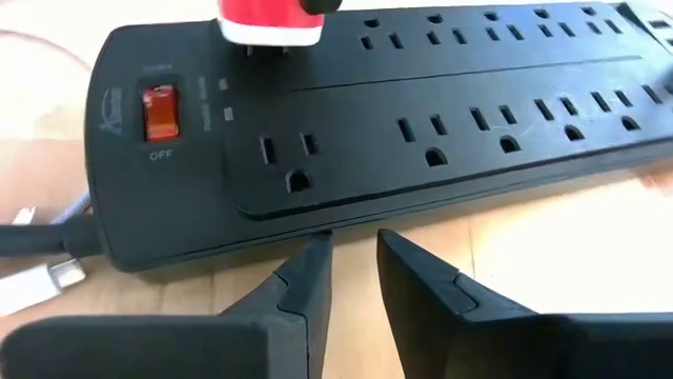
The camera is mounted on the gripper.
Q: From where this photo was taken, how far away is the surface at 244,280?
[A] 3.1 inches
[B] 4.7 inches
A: B
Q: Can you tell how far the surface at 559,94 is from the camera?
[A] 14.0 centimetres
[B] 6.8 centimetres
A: A
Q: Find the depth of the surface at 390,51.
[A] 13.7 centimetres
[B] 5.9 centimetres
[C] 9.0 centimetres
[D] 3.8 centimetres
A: A
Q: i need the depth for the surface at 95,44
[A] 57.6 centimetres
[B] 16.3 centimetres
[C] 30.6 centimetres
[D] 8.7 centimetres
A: B
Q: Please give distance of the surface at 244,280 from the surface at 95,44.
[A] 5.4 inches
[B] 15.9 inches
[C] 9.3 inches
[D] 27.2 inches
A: A
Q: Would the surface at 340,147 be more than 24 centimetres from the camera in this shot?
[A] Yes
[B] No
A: B
